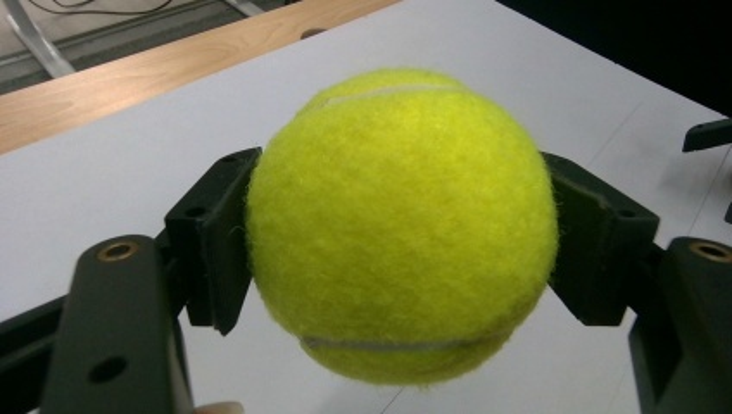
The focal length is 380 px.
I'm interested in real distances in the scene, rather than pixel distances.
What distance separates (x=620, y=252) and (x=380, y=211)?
5.2 centimetres

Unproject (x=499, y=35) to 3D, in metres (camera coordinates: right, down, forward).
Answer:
(0.168, -0.216, 0.467)

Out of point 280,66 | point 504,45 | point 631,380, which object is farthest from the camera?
point 504,45

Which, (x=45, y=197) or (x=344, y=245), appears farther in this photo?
(x=45, y=197)

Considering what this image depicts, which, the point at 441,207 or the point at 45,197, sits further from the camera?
the point at 45,197

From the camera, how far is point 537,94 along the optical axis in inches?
15.74

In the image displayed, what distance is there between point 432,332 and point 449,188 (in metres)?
0.028

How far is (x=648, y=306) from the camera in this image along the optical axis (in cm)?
7.3

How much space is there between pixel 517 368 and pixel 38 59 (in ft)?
5.796

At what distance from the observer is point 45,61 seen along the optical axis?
1.305 metres

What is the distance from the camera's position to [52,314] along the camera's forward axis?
0.222 feet

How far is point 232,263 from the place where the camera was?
84mm

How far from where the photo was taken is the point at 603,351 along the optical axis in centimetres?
23.4

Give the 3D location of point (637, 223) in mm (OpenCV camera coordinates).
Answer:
(54, 3, 74)

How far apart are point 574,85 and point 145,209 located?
1.451ft

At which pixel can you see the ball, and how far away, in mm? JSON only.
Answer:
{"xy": [401, 225], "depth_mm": 67}

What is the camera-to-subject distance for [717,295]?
0.060 meters

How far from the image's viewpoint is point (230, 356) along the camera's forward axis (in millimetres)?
204
